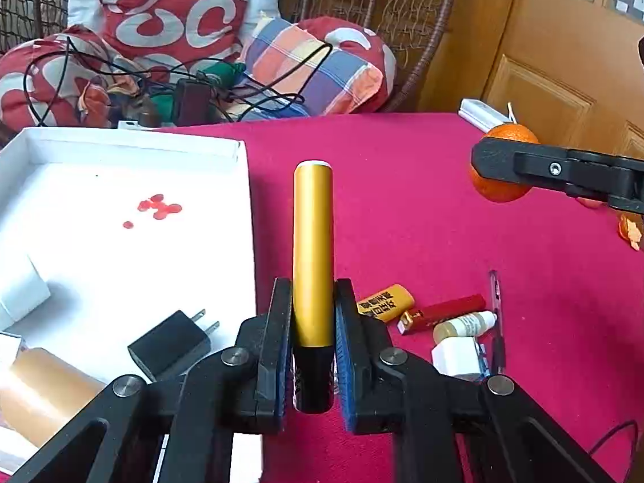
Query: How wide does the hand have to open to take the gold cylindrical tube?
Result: About 0.012 metres.
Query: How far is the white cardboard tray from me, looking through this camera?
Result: About 0.313 metres.
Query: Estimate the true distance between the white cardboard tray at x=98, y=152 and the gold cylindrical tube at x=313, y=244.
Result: About 0.311 metres.
